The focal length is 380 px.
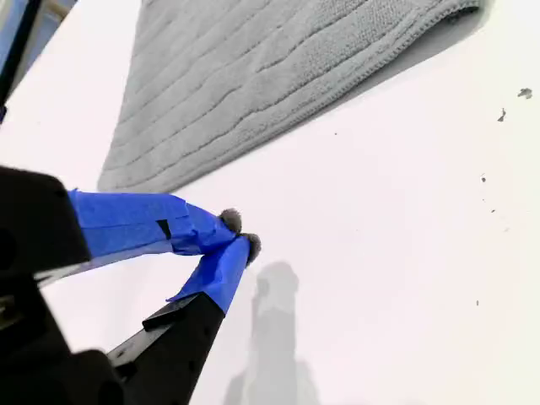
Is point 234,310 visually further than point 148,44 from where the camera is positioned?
No

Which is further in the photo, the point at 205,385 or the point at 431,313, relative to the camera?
the point at 205,385

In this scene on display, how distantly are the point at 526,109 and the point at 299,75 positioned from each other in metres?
0.101

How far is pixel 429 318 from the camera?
0.109 metres

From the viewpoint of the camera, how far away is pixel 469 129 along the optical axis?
11.9cm

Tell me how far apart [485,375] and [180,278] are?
0.143 m

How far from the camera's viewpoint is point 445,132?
124mm

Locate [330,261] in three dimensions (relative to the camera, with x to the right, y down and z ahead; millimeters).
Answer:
(21, 22, 138)

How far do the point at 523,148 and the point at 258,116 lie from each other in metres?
0.119

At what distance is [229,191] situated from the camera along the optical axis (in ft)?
0.629

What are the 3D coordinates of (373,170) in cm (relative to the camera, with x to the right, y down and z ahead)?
(3.6, -1.2, 13.8)

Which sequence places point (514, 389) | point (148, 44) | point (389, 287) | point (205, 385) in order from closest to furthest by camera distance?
point (514, 389)
point (389, 287)
point (205, 385)
point (148, 44)

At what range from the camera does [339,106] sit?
0.161 meters

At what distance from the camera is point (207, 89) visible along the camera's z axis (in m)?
0.243

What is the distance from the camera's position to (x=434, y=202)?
0.119 m

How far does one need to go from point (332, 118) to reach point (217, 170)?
73 mm

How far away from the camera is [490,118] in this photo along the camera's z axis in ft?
0.381

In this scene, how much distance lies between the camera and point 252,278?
6.33 inches

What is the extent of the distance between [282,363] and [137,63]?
32.2 centimetres

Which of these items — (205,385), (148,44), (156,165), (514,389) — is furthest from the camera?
(148,44)

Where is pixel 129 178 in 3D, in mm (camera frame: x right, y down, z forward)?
(-106, -17, 282)

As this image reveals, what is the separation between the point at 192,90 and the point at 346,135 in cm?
14.5

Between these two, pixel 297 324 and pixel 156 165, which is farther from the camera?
pixel 156 165
